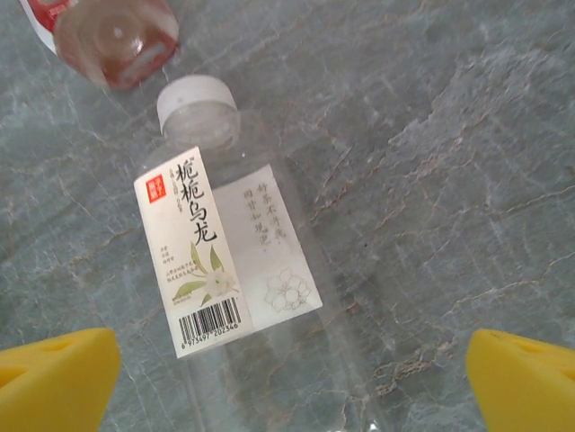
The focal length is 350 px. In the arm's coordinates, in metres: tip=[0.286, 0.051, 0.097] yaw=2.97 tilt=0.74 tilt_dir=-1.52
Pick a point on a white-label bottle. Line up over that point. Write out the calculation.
White-label bottle: at (225, 271)
Where the gripper would land: (325, 327)
Gap right in the image ~ -0.033 m
Gap up in the image ~ 0.024 m
Image right, in the arm's axes = (cos(yaw), sin(yaw)) = (cos(2.97), sin(2.97)) = (-0.985, 0.171)
Image up, in the arm's axes = (-sin(yaw), cos(yaw)) = (-0.171, -0.985)
Move = gap right * image right + gap up * image up = -0.033 * (-0.985, 0.171) + 0.024 * (-0.171, -0.985) = (0.028, -0.029) m
Goal = tip + move = (0.286, 0.051) + (0.028, -0.029) = (0.314, 0.022) m
Length of the move = sqrt(0.028**2 + (-0.029)**2) = 0.040 m
Lined up before the move (within 0.02 m)? 0.040 >= 0.02, so no
